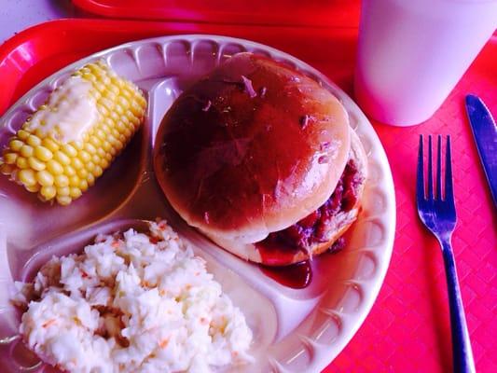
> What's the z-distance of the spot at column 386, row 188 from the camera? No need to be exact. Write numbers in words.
four hundred twenty-one millimetres
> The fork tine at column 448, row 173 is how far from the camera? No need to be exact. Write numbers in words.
four hundred thirty-six millimetres
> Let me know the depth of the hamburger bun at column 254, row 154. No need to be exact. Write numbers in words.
three hundred eighty-one millimetres
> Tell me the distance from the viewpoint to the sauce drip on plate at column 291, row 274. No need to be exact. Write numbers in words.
four hundred fourteen millimetres
